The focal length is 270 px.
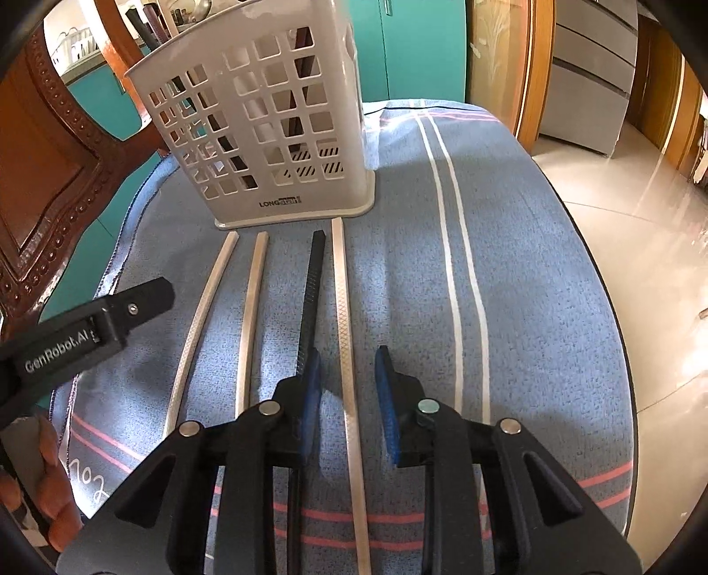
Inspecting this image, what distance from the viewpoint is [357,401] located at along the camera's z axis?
11.6 centimetres

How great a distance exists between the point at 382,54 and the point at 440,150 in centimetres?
131.2

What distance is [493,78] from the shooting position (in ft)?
2.520

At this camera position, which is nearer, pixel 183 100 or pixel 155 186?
pixel 183 100

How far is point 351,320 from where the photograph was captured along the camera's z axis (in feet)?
0.460

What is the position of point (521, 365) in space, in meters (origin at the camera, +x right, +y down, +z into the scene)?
(0.081, 0.037, 0.107)

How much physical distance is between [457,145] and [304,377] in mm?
222

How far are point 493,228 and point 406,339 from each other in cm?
9.3

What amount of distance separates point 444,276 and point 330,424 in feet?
0.319

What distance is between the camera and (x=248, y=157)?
0.499 feet

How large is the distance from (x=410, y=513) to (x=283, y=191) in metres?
0.198

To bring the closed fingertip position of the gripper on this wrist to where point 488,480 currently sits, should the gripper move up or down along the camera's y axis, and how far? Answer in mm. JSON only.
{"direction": "down", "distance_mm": 20}

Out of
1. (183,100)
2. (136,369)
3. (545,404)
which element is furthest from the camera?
(136,369)

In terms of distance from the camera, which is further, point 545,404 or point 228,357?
point 228,357

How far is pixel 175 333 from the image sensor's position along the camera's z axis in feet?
0.502

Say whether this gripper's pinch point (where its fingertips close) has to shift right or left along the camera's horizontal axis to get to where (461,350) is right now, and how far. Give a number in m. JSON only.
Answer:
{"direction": "right", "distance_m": 0.051}

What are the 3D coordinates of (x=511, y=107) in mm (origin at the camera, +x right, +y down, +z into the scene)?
(583, -656, 699)

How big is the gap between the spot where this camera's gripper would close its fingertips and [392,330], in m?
0.025

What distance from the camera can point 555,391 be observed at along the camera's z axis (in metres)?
0.093

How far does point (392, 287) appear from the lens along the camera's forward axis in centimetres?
14.7

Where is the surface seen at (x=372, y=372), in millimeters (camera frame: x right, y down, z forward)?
(10, 39, 123)

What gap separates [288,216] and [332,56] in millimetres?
118

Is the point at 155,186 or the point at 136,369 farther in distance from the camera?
the point at 155,186

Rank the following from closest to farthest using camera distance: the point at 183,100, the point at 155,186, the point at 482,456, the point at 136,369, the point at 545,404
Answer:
1. the point at 482,456
2. the point at 545,404
3. the point at 183,100
4. the point at 136,369
5. the point at 155,186

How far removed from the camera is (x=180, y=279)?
0.588 ft

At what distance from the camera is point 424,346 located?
0.125 m

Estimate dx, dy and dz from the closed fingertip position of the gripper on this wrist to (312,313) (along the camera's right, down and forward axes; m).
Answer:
(-0.021, -0.023, 0.014)
